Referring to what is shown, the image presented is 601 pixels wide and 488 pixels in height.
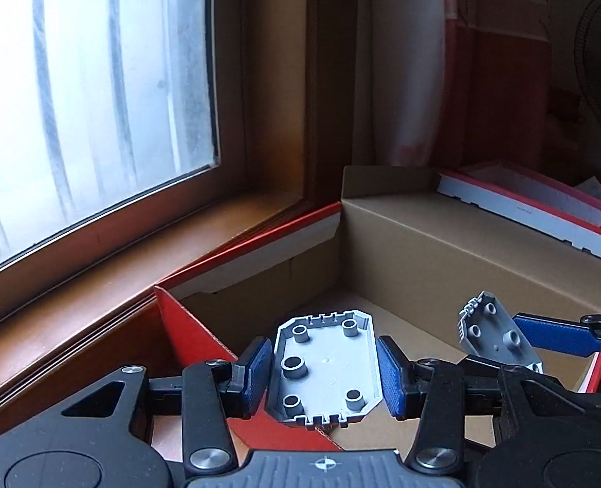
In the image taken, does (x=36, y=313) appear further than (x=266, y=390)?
Yes

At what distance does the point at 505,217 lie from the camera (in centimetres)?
51.6

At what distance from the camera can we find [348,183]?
44.7 centimetres

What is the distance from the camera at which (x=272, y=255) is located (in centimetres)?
38.9

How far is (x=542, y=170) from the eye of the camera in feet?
2.162

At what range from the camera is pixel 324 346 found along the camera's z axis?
13.8 cm

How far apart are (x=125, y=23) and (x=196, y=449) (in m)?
0.560

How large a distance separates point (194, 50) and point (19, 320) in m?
0.369

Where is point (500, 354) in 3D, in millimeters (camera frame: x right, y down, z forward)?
(102, 57, 173)

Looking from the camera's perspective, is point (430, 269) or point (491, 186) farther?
point (491, 186)

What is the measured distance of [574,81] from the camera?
28.10 inches

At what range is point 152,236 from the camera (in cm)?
42.8

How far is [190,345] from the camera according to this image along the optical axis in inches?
11.55

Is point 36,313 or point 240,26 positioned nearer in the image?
point 36,313

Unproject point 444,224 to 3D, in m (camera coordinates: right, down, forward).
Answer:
(0.162, -0.023, 0.415)

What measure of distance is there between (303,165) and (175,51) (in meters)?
0.250

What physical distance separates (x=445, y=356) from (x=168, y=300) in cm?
28.2

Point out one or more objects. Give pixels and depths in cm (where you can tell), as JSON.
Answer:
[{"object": "light grey studded plastic plate", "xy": [322, 359], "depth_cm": 13.3}, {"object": "wooden window sill", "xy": [60, 313]}, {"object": "open cardboard box", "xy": [420, 251], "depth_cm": 38.4}]
